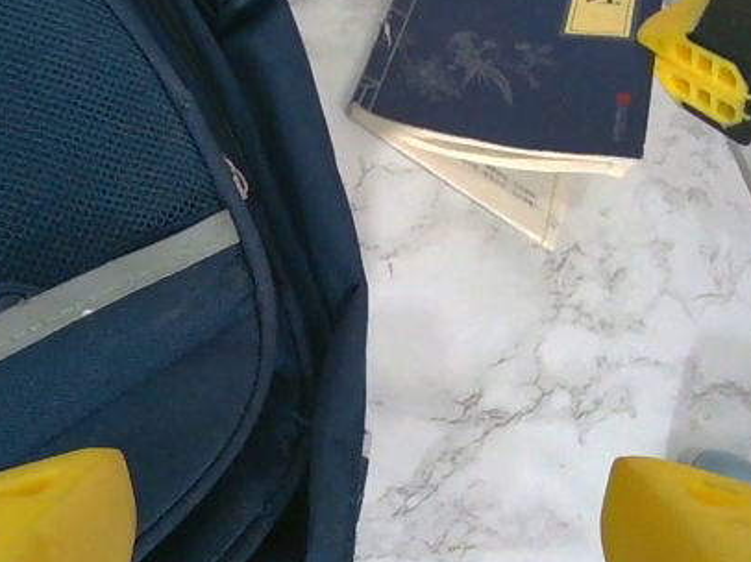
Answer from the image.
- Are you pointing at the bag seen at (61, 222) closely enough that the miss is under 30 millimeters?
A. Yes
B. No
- B. No
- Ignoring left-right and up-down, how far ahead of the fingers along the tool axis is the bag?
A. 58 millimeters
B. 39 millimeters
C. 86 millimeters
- C. 86 millimeters
